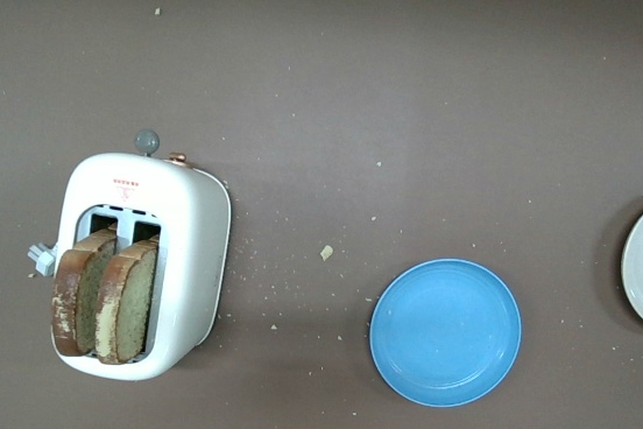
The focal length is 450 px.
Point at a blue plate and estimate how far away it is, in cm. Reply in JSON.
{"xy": [446, 321], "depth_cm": 60.3}
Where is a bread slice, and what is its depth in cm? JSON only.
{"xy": [84, 262], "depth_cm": 38.0}
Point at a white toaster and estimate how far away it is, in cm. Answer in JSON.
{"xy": [148, 196], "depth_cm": 42.1}
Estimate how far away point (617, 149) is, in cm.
58.1
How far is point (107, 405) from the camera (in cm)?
61.7
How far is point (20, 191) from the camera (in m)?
0.576
